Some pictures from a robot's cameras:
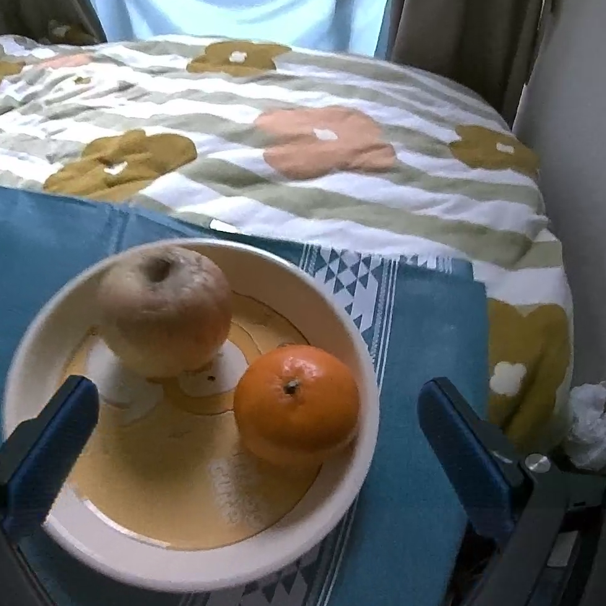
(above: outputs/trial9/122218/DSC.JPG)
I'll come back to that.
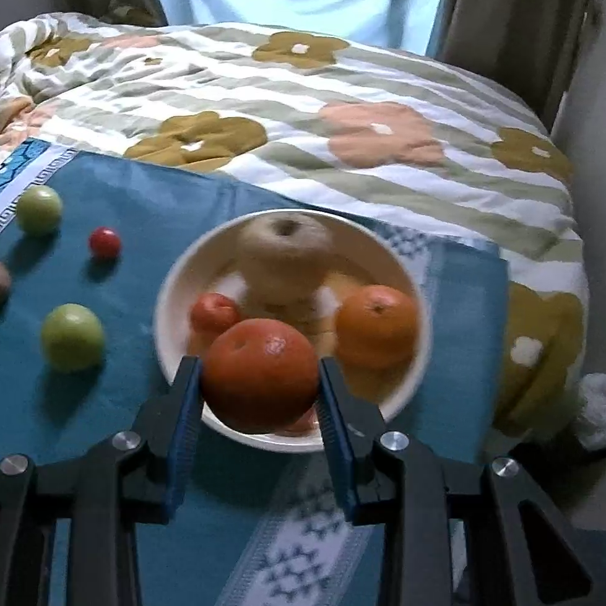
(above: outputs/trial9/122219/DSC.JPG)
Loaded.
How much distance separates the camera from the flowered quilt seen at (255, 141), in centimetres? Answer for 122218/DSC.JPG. 69.6 cm
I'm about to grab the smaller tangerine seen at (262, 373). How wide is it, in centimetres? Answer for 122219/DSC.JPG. 3.3 cm
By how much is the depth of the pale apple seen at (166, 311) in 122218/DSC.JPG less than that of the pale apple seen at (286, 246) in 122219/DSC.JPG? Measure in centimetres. 8.9 cm
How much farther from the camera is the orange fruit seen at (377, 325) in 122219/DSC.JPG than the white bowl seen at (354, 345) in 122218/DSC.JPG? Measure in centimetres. 4.2 cm
